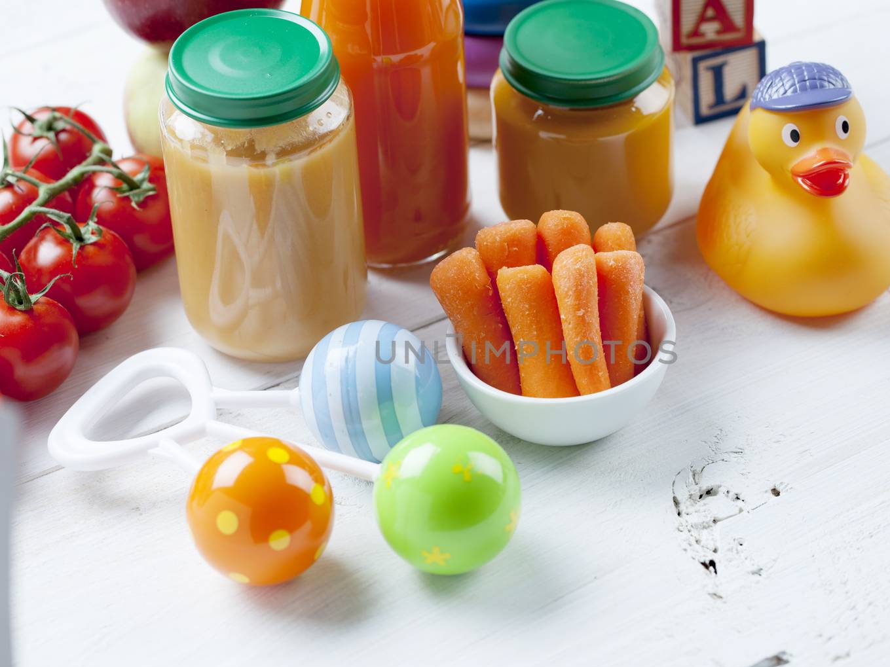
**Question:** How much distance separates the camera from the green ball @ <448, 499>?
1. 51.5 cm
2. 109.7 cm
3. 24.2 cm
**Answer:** 1. 51.5 cm

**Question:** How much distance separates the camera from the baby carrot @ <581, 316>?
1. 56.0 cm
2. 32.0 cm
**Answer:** 1. 56.0 cm

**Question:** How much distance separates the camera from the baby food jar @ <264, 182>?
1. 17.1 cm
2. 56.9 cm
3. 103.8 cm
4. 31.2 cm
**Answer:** 2. 56.9 cm

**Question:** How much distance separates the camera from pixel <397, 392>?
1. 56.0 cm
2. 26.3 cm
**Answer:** 1. 56.0 cm

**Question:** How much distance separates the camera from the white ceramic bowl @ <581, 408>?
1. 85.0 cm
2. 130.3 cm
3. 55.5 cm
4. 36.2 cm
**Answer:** 3. 55.5 cm

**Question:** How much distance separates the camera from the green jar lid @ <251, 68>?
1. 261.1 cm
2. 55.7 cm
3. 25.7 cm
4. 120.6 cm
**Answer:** 2. 55.7 cm

